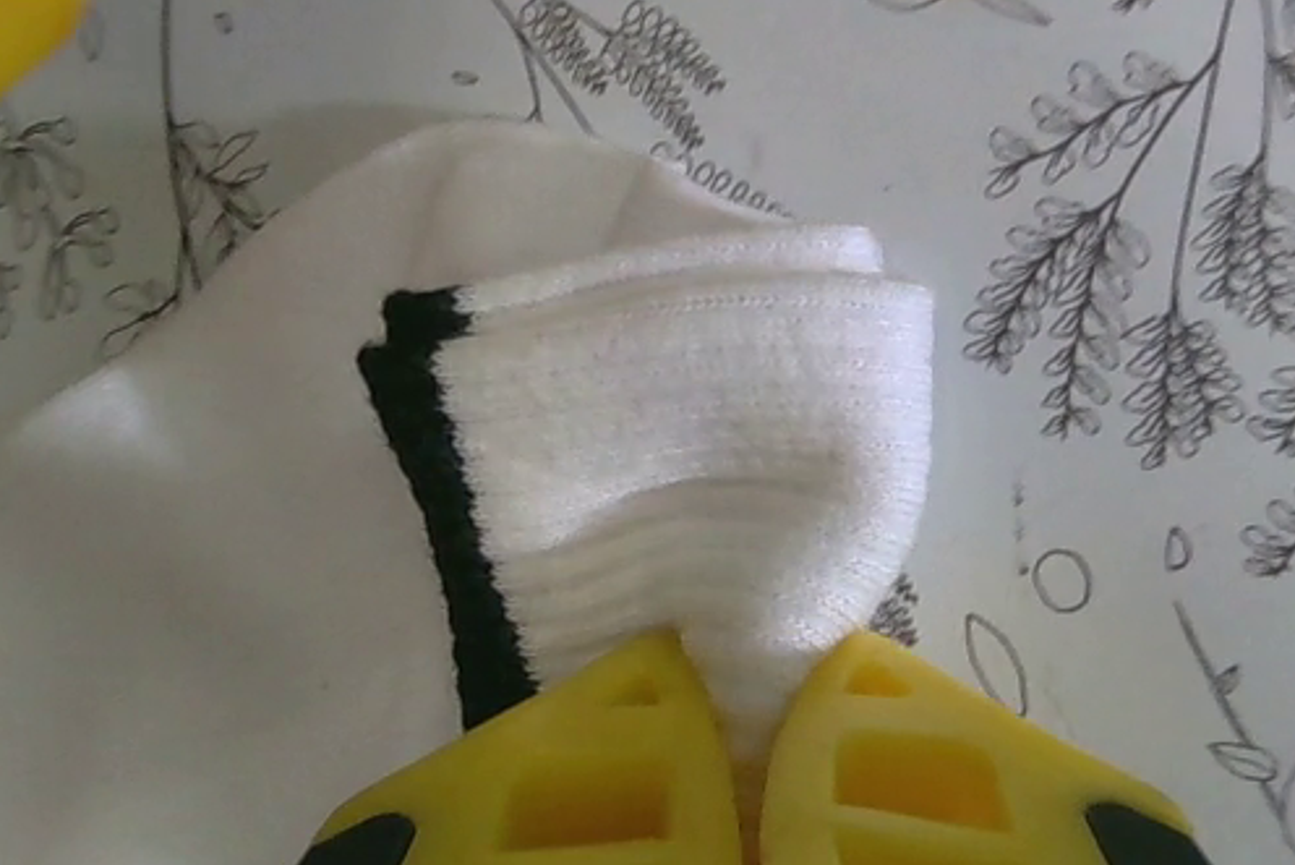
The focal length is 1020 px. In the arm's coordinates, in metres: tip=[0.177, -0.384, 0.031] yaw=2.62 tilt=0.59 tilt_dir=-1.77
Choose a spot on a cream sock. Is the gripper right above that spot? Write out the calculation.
Cream sock: pixel (672, 398)
Spot straight below the gripper: (782, 655)
Offset right in the image ~ -0.004 m
Offset up in the image ~ 0.028 m
Image right, in the arm's axes = (cos(yaw), sin(yaw)) = (cos(2.62), sin(2.62)) = (-0.867, 0.498)
Image up, in the arm's axes = (-sin(yaw), cos(yaw)) = (-0.498, -0.867)
Move = offset right * image right + offset up * image up = -0.004 * (-0.867, 0.498) + 0.028 * (-0.498, -0.867) = (-0.010, -0.026) m
Target = tip + move = (0.177, -0.384) + (-0.010, -0.026) = (0.167, -0.410) m
Distance to move = sqrt((-0.010)**2 + (-0.026)**2) = 0.028 m
Lined up (within 0.02 m)? 0.028 >= 0.02, so no
